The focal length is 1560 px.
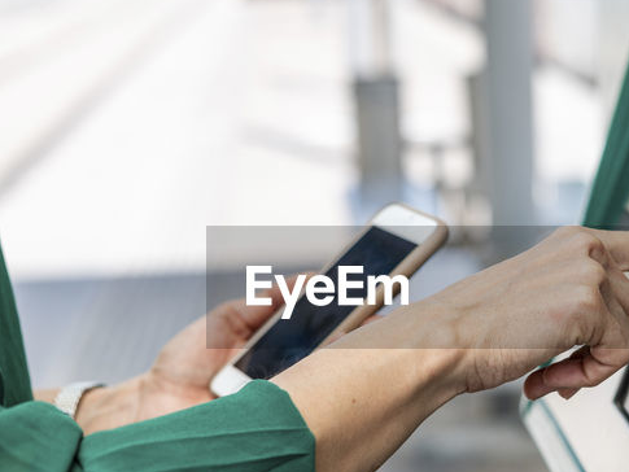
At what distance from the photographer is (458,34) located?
66.1ft

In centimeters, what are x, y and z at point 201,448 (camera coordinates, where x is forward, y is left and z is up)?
(81, 6, -11)

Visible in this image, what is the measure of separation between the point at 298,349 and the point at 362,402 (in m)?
0.34

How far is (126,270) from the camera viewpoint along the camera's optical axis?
270 inches

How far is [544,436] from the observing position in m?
1.32

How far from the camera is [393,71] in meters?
8.30

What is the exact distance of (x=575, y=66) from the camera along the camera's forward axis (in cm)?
1407

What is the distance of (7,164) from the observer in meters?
9.87

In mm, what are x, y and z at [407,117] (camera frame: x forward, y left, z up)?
(11613, -694, 879)

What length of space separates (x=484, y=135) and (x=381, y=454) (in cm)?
439

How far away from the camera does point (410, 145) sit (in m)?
7.01

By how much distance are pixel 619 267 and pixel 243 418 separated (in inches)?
11.3

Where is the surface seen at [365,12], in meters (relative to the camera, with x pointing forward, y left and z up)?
(11.44, -0.37, 1.62)

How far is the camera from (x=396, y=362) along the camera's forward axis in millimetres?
879

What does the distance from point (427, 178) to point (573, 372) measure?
21.9 ft

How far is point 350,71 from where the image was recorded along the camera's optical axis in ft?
42.2
